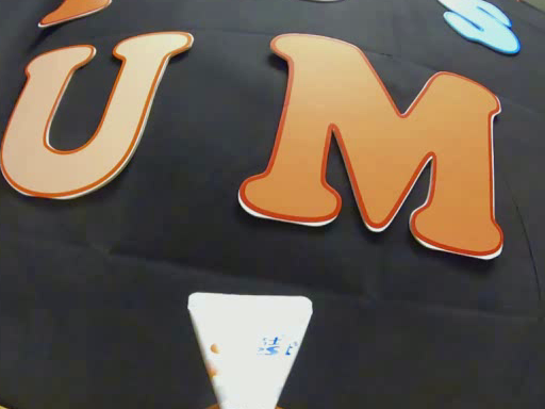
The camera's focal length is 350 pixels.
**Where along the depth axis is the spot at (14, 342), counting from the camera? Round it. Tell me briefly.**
Around 35 centimetres.

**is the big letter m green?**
no, it's orange

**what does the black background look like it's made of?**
it looks like a creased sheet of fabric.

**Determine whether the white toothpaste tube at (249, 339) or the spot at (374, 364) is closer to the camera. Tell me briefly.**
The white toothpaste tube at (249, 339) is the nearer one.

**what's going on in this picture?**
some cutout letters are laid out on a dark, slightly wrinkled surface, with a white tapered object with blue print at the bottom.

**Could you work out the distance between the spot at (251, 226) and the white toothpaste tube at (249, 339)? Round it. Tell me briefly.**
30 centimetres or so.

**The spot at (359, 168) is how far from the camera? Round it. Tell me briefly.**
It's about 43 centimetres away.

